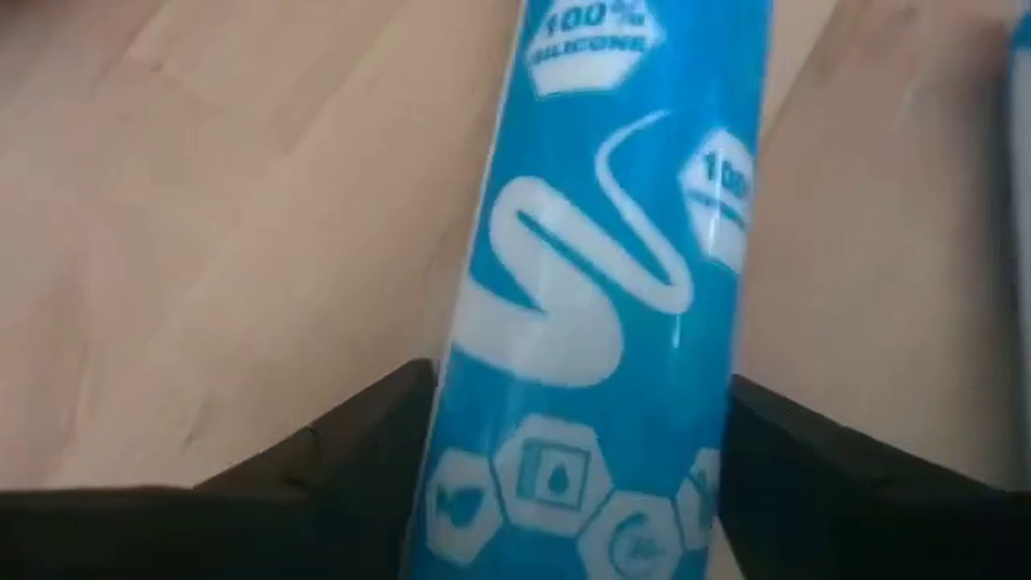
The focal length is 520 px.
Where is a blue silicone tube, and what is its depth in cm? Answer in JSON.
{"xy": [571, 469], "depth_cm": 7.4}
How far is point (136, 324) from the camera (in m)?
0.106
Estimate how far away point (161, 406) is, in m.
0.104
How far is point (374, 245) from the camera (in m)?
0.112
